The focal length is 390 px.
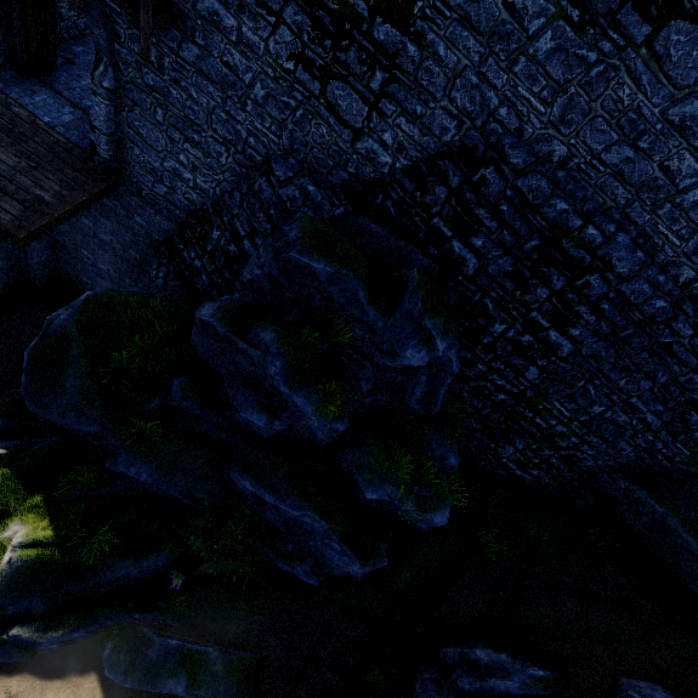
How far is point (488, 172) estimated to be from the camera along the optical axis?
7.02m

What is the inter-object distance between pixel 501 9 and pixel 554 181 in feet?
8.82

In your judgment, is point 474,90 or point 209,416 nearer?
point 474,90

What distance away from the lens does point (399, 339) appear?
7.40 metres

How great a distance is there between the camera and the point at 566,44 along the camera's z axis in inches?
221

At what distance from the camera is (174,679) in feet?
29.5

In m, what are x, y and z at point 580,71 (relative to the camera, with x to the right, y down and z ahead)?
(3.47, -4.15, 5.77)

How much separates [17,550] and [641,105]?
46.8 feet

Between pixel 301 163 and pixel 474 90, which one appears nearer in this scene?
pixel 474 90

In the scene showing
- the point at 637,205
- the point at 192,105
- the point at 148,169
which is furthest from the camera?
the point at 148,169

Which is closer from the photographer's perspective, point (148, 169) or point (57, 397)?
point (57, 397)

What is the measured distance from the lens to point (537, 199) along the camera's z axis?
697 centimetres

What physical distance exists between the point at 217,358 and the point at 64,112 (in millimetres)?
7734

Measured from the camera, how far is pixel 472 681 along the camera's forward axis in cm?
919

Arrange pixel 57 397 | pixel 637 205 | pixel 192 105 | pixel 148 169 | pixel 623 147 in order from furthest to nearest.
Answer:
pixel 148 169, pixel 57 397, pixel 192 105, pixel 637 205, pixel 623 147

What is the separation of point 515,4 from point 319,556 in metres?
11.1

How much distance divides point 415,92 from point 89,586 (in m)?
12.5

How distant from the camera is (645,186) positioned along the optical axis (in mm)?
6502

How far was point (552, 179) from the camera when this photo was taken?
6.78m

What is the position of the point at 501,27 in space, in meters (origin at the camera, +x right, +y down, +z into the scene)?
(2.27, -4.74, 5.73)

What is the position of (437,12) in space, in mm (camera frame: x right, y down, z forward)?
(1341, -5054, 5859)

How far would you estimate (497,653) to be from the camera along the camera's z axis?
958 cm

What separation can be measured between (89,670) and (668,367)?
50.1 feet
